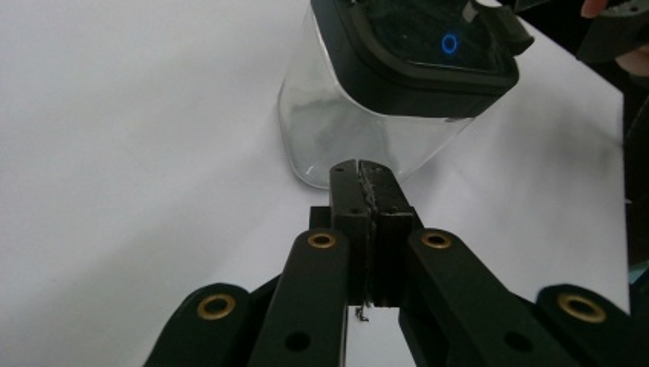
**Question:** Quick one: the spot at pixel (346, 35) nearer the lens than the spot at pixel (6, 113)?
**Answer:** Yes

**Question:** depth of the spot at pixel (507, 172)
I need it in cm. No need to be exact.
**Answer:** Roughly 24 cm from the viewpoint.

**Question:** I'm trying to tell which is farther from the camera, the spot at pixel (424, 292) or the spot at pixel (20, 139).
**Answer:** That would be the spot at pixel (20, 139).

**Question:** between the spot at pixel (31, 100) and the spot at pixel (542, 230) which is further from camera
**Answer:** The spot at pixel (542, 230) sits farther back.

**Question:** Measure how far the spot at pixel (346, 35) and the spot at pixel (6, 113) are from each other. I need it in cm. No need to be exact.
**Answer:** 14 cm or so.

